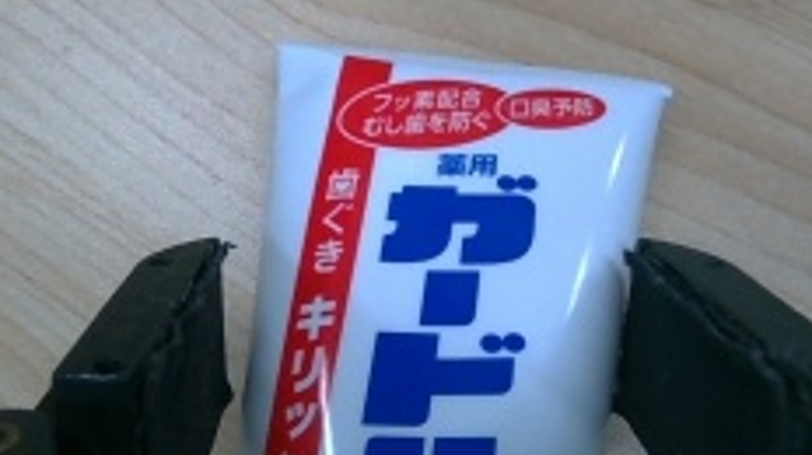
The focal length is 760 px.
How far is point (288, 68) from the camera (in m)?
0.119
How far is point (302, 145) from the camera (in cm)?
10.9
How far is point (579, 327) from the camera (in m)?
0.085
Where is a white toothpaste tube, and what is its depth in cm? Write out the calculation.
Location: (460, 351)
Edge pixels: (253, 351), (611, 393)
Size in the image = sqrt((611 - 253)**2 + (393 - 351)**2) = 360 px
Physical size ~ 4.0 cm
Depth = focal length * physical size / size in the image = 760 * 4.0 / 360 = 8.4 cm
